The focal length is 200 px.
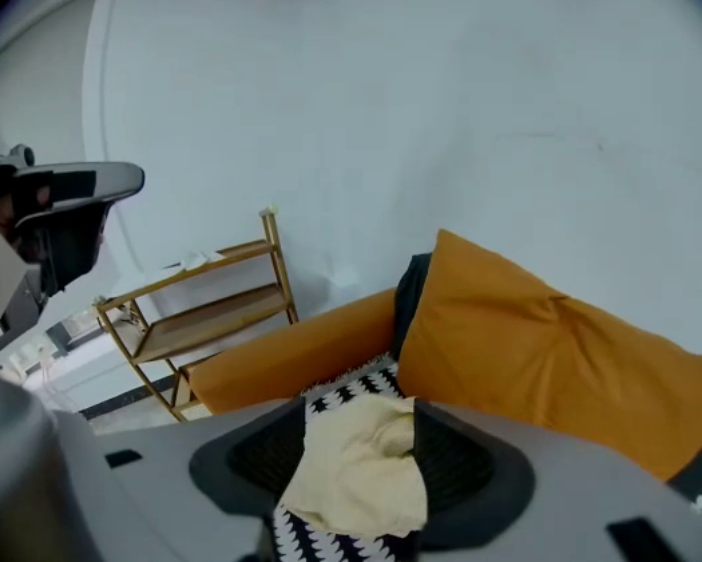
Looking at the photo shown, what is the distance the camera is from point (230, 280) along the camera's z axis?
2.811 feet

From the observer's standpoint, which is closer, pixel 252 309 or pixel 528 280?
pixel 528 280

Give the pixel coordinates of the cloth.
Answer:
(351,479)

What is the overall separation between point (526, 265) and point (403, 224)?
35.5 cm

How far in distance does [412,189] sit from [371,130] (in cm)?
25.8

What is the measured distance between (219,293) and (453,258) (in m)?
0.946

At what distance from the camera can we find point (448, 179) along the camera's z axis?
1.371 ft

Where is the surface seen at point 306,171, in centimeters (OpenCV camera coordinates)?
(-20.2, -49.5, 86.0)

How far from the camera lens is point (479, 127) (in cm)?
31.3

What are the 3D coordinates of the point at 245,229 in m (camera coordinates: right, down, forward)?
(-0.460, -0.228, 0.826)

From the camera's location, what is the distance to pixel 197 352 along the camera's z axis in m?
0.745

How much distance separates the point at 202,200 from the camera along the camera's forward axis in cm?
69.8

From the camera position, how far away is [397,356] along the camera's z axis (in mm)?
478

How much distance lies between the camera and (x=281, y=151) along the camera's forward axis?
77.8 cm

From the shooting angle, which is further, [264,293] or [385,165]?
[264,293]

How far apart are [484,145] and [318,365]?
1.923 feet

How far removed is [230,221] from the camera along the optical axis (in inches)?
30.88

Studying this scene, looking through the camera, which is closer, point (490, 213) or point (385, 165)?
point (490, 213)
